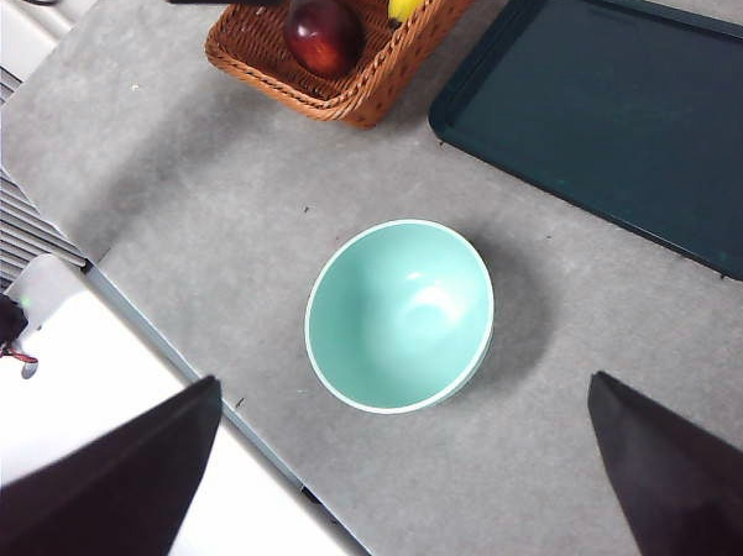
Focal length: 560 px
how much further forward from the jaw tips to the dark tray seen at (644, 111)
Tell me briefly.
Something like 286 mm.
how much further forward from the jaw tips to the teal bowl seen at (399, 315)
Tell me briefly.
Something like 243 mm.
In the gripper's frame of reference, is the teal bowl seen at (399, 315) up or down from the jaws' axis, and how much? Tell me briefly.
You'd move 106 mm down.
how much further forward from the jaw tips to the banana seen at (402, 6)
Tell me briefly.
Something like 378 mm.
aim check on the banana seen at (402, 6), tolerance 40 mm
No
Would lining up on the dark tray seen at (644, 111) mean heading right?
Yes
